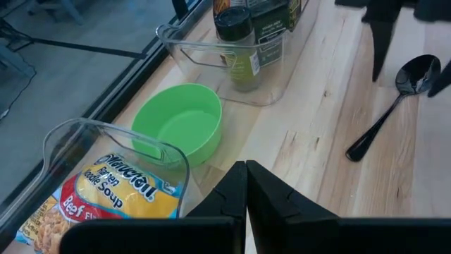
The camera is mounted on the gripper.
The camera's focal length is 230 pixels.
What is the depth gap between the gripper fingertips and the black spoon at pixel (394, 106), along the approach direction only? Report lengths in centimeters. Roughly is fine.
About 17cm along the axis.
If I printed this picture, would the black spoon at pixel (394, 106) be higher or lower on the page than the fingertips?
In the picture, the black spoon at pixel (394, 106) appears higher than the fingertips.
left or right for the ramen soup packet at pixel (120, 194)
left
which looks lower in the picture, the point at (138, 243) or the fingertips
The point at (138, 243) is lower in the picture.
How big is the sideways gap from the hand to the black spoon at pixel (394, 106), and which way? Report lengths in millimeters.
Roughly 191mm right.
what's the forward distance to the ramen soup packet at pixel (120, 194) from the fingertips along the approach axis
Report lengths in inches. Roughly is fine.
Estimated 2in.
